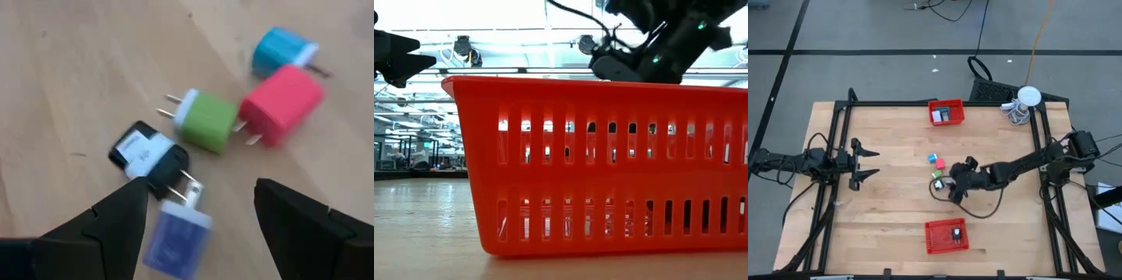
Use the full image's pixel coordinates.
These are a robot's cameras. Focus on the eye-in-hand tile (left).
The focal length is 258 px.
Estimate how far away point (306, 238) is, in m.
0.070
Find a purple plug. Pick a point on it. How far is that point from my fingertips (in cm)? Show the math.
Where the fingertips would meet: pixel (200, 187), depth ≈ 10.9 cm
Purple plug: pixel (174, 235), depth ≈ 12.7 cm
Forward = object depth - fingertip depth = 12.7 - 10.9 = 1.8 cm
Right of the fingertips ≈ -1.1 cm
Down from the fingertips ≈ 2.7 cm
Total distance = √(forward² + right² + down²) = √(1.8² + (-1.1)² + 2.7²) = 3.4 cm
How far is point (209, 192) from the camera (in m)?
0.152
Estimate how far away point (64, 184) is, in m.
0.160
